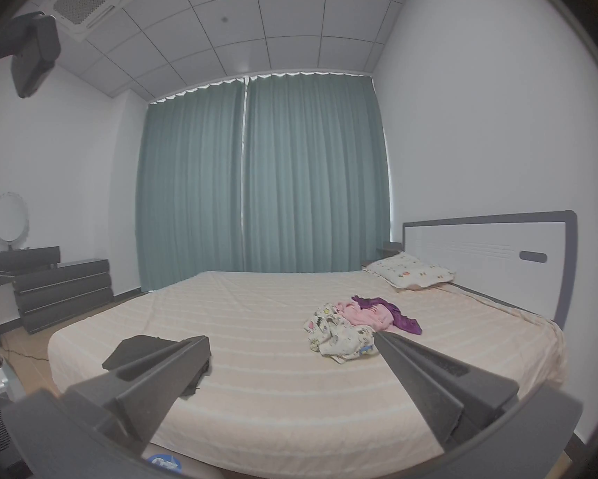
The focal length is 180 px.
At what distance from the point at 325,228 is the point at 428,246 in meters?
1.04

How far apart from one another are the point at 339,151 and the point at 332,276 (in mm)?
1397

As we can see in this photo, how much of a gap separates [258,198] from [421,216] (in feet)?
5.35

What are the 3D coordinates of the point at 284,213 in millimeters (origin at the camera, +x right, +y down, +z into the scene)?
(-160, -282, 1971)

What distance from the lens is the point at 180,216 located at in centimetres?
196.3

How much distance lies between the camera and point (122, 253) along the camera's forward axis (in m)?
1.70

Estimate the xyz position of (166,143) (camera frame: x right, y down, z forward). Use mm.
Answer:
(-1780, -1329, 1919)

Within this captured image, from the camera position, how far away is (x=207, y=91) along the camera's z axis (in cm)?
189.2

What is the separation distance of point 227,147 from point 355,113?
1605mm

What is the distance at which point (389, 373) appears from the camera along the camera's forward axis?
0.37m

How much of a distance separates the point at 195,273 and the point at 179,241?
458mm

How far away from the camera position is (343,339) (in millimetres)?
477

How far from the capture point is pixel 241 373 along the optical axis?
1.268 ft

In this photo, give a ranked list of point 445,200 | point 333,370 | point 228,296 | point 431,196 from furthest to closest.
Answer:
1. point 431,196
2. point 445,200
3. point 228,296
4. point 333,370

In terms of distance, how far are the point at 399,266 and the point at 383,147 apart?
1446mm

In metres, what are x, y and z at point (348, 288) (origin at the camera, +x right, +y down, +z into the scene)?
(0.325, 0.316, 1.133)

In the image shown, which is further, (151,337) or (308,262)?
(308,262)

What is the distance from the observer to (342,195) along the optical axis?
196.5 cm

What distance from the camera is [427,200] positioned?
1.31 m

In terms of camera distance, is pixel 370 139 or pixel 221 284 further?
pixel 370 139

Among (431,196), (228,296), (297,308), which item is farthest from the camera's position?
(431,196)

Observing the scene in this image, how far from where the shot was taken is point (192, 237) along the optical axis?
6.486 ft

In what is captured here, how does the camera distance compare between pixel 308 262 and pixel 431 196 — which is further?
pixel 308 262
